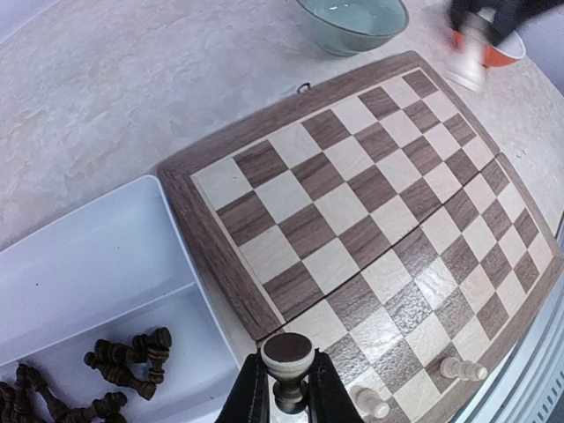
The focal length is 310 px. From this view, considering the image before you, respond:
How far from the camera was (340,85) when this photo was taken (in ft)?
0.844

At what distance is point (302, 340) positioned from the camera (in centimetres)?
8.4

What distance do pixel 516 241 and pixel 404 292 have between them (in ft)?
0.439

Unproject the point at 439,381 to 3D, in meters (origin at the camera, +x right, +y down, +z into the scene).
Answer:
(0.116, 0.126, 0.188)

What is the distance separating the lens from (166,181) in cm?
21.3

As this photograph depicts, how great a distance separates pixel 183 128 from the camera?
256 millimetres

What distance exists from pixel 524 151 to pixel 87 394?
1.688 ft

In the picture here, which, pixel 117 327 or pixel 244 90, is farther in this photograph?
pixel 244 90

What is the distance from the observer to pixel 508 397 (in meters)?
0.208

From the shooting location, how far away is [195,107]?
0.264m

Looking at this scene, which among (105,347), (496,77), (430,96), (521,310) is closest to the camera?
(105,347)

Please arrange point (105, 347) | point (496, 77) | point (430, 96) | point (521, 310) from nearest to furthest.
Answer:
point (105, 347)
point (521, 310)
point (430, 96)
point (496, 77)

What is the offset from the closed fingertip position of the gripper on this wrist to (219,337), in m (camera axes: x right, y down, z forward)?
(-0.046, 0.038, 0.113)

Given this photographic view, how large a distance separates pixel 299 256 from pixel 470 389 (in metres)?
0.177

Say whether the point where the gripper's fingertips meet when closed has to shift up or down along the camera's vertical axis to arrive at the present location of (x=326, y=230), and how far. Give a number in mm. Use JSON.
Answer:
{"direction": "up", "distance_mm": 38}

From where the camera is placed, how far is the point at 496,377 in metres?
0.216

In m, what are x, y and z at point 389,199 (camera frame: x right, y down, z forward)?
(0.081, -0.009, 0.227)

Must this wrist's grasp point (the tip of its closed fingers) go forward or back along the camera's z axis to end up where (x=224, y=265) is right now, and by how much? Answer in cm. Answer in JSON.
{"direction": "forward", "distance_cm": 10.6}

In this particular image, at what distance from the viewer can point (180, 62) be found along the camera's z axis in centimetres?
27.9

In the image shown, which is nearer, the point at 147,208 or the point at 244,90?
the point at 147,208

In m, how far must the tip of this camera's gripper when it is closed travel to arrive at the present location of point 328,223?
0.133

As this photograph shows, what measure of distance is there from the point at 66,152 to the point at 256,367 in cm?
26.9

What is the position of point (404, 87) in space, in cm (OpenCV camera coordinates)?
(11.5, -11.9, 26.6)

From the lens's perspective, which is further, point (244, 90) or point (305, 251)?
point (244, 90)

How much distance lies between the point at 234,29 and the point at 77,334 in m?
0.331

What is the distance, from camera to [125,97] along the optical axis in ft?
0.856

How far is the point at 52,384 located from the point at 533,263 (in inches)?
17.16
